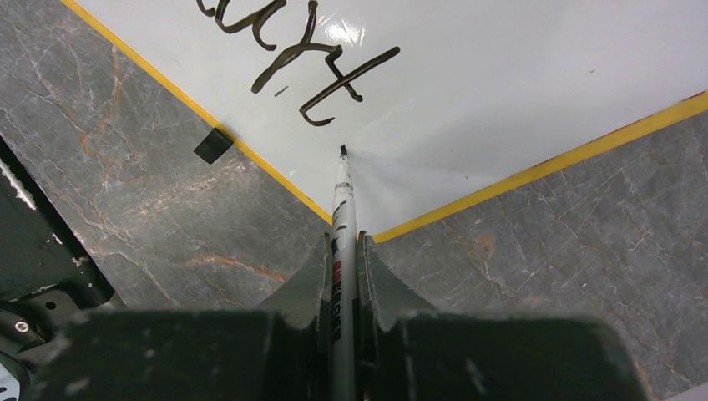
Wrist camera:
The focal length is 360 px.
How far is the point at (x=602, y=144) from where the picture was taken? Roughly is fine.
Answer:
~0.13 m
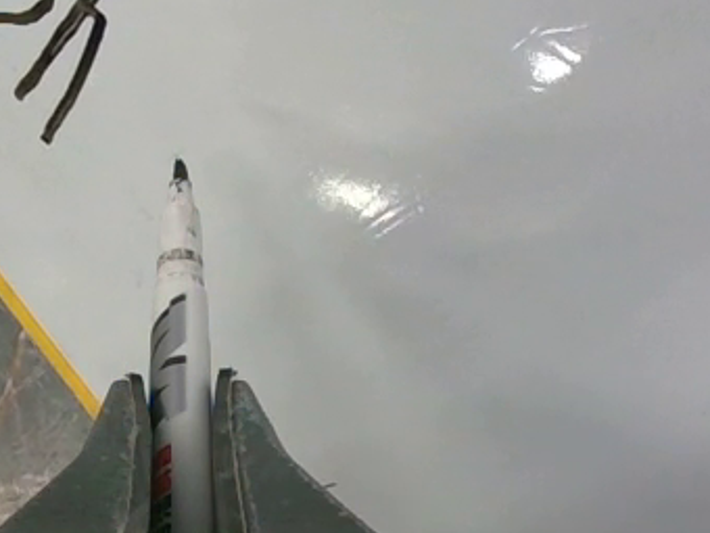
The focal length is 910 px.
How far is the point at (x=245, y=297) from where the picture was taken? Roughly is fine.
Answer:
~0.22 m
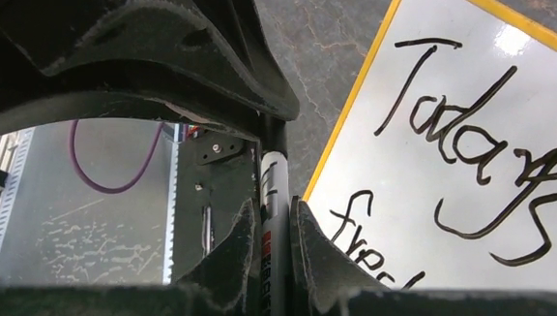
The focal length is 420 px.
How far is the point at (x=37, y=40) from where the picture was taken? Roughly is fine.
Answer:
~0.07 m
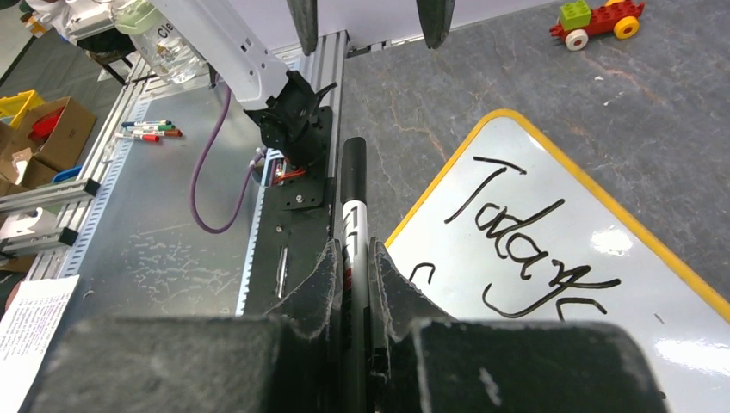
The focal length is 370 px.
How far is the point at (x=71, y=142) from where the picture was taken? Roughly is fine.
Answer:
~2.31 m
